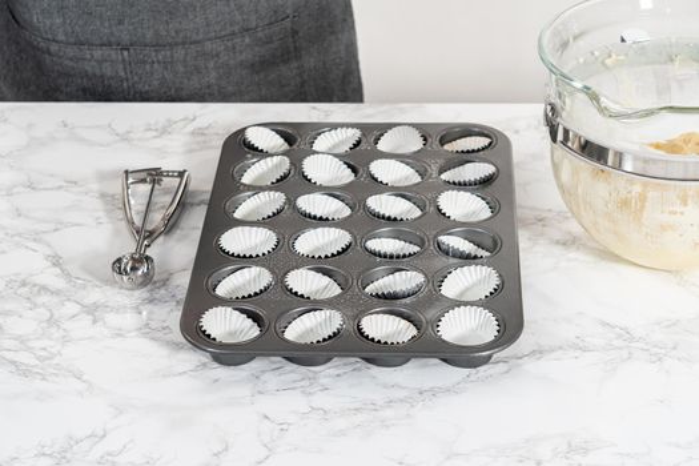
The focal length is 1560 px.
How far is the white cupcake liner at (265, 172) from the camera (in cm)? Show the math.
Opposite edges: (240, 180), (290, 163)
True size: about 4.9 cm
Size in pixels = sqrt((290 - 240)^2 + (180 - 163)^2) = 53 px
Distance from the camera = focal length * true size / size in pixels = 1560 * 4.9 / 53 = 144.2 cm
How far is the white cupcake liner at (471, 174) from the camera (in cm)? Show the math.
Opposite edges: (440, 176), (496, 171)
True size: about 5.1 cm
Size in pixels = sqrt((496 - 440)^2 + (176 - 171)^2) = 56 px
Distance from the camera = focal length * true size / size in pixels = 1560 * 5.1 / 56 = 142.1 cm
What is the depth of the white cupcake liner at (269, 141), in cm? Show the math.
Opposite edges: (243, 132), (289, 147)
True size: about 4.5 cm
Size in pixels = sqrt((289 - 243)^2 + (147 - 132)^2) = 48 px
Distance from the camera = focal length * true size / size in pixels = 1560 * 4.5 / 48 = 146.2 cm
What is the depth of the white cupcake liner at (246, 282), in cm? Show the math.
Opposite edges: (214, 290), (272, 276)
True size: about 4.9 cm
Size in pixels = sqrt((272 - 214)^2 + (290 - 276)^2) = 60 px
Distance from the camera = focal length * true size / size in pixels = 1560 * 4.9 / 60 = 127.4 cm
